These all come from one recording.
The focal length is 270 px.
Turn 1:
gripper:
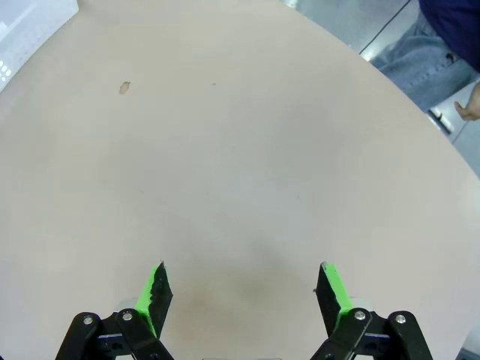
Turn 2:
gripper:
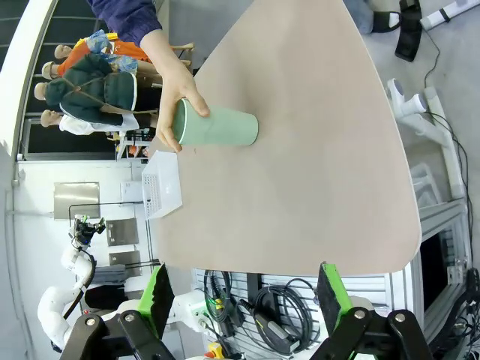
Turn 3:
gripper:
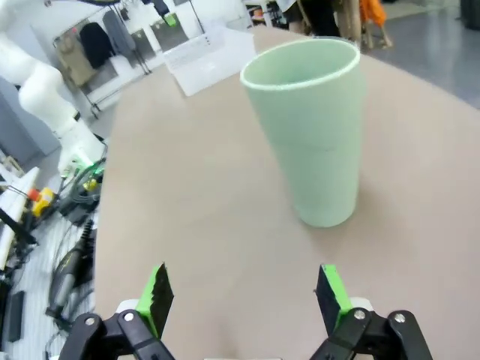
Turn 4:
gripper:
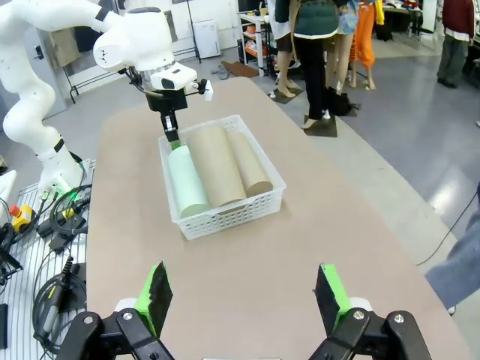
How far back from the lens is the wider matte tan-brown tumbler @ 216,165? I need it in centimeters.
~48.3 centimeters

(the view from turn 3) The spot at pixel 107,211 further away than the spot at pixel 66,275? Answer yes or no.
no

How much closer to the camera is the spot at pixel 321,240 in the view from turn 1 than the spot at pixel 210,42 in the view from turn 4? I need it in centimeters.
337.5 centimeters

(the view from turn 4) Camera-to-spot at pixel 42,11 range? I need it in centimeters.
~39.3 centimeters

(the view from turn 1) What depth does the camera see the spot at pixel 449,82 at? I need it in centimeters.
~45.8 centimeters

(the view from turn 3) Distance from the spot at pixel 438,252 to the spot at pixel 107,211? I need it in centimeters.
~44.7 centimeters

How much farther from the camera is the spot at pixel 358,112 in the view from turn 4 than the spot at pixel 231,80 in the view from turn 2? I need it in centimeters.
168.3 centimeters

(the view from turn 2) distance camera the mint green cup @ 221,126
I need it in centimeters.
~47.9 centimeters

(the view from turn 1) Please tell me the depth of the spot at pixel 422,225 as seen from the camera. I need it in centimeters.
~28.4 centimeters

